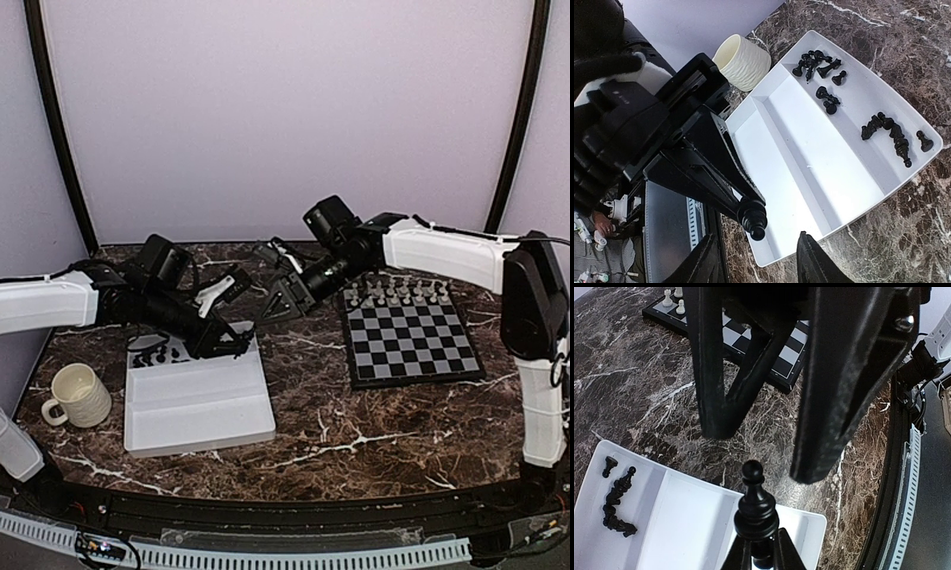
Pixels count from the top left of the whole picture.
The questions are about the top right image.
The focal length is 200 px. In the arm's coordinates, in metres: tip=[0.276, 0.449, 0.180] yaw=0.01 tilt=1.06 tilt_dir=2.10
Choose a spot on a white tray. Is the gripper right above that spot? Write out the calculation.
White tray: at (809, 177)
Where the gripper would land: (851, 227)
Error right in the picture ≈ -0.051 m
Error up in the picture ≈ 0.074 m
Picture right, in the arm's axes = (cos(yaw), sin(yaw)) = (cos(0.01), sin(0.01)) = (1.000, 0.010)
Picture up, in the arm's axes = (-sin(yaw), cos(yaw)) = (-0.010, 1.000)
Move = error right * picture right + error up * picture up = -0.051 * (1.000, 0.010) + 0.074 * (-0.010, 1.000) = (-0.052, 0.073) m
New position = tip + move = (0.276, 0.449) + (-0.052, 0.073) = (0.224, 0.522) m
Length of the move = sqrt((-0.052)^2 + 0.073^2) = 0.090 m
Lined up (within 0.02 m)? 0.090 >= 0.02, so no
